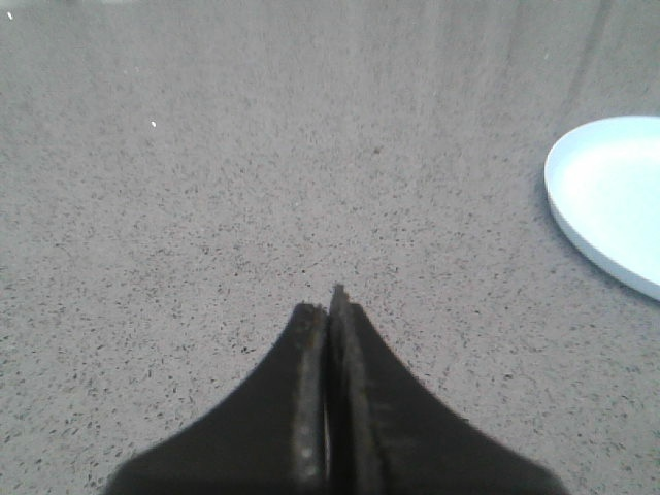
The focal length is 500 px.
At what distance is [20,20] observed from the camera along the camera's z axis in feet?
1.965

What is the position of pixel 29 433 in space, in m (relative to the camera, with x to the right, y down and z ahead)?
(-0.139, 0.096, 0.235)

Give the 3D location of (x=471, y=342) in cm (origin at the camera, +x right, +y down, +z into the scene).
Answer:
(7.4, 6.2, 26.8)

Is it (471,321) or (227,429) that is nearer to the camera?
(227,429)

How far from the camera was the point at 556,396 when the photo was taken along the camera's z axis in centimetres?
24.6

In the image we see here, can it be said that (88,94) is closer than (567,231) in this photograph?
No

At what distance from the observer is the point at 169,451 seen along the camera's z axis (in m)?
0.061

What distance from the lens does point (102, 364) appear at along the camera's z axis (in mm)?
261

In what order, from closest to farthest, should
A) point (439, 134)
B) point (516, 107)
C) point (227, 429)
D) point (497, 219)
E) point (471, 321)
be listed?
point (227, 429), point (471, 321), point (497, 219), point (439, 134), point (516, 107)

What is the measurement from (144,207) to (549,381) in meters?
0.271

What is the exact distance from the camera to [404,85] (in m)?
0.476

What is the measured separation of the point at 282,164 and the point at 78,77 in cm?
25.1

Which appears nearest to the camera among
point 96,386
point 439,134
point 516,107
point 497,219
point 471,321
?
point 96,386

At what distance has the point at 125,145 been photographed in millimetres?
406

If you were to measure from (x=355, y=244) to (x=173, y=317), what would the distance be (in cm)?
11.7

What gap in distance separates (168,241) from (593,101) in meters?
0.376

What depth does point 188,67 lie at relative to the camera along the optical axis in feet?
1.660

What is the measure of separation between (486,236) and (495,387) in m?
0.107

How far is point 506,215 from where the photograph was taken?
341 millimetres

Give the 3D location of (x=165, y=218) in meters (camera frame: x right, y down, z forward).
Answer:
(-0.112, -0.004, 0.343)

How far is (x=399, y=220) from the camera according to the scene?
33.8 centimetres

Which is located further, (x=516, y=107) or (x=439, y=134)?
(x=516, y=107)

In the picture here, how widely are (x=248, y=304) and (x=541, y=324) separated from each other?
0.532ft
